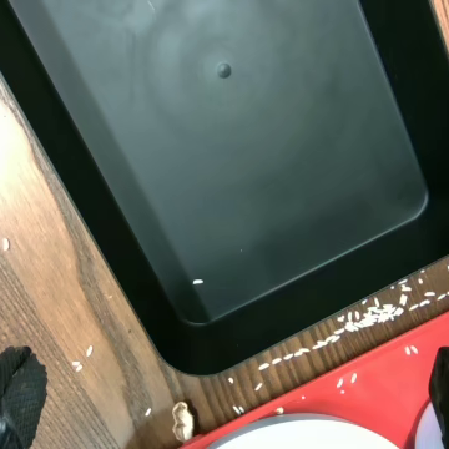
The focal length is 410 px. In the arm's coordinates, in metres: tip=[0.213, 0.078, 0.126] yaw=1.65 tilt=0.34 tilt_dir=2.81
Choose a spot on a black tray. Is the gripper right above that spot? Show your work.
Black tray: pixel (255, 131)
Where the gripper would land: (201, 251)
Error right in the picture ~ 0.028 m
Error up in the picture ~ 0.066 m
Picture right, in the arm's axes = (cos(yaw), sin(yaw)) = (cos(1.65), sin(1.65)) = (-0.079, 0.997)
Picture up, in the arm's axes = (-sin(yaw), cos(yaw)) = (-0.997, -0.079)
Move = error right * picture right + error up * picture up = 0.028 * (-0.079, 0.997) + 0.066 * (-0.997, -0.079) = (-0.068, 0.023) m
Target = tip + move = (0.213, 0.078) + (-0.068, 0.023) = (0.145, 0.101) m
Distance to move = sqrt((-0.068)**2 + 0.023**2) = 0.072 m
Lined up (within 0.02 m)? 0.072 >= 0.02, so no
